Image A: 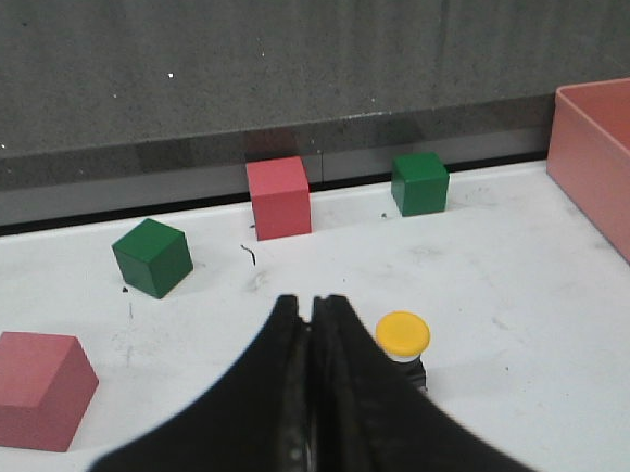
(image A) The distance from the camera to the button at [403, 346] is 367mm.
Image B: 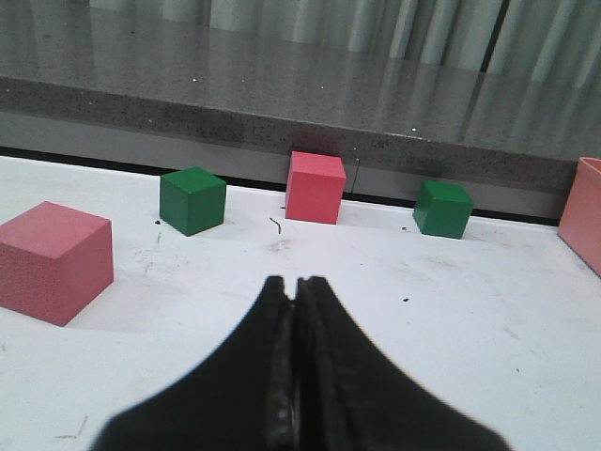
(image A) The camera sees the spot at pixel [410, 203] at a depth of 573mm.
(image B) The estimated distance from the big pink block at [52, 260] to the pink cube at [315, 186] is 273mm.
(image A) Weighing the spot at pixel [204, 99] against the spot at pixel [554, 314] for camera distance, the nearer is the spot at pixel [554, 314].
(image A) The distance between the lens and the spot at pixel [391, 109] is 574mm.
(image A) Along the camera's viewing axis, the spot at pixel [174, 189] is 594mm out.
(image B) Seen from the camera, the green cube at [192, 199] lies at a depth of 443mm.
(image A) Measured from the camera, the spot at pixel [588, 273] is 509mm away.
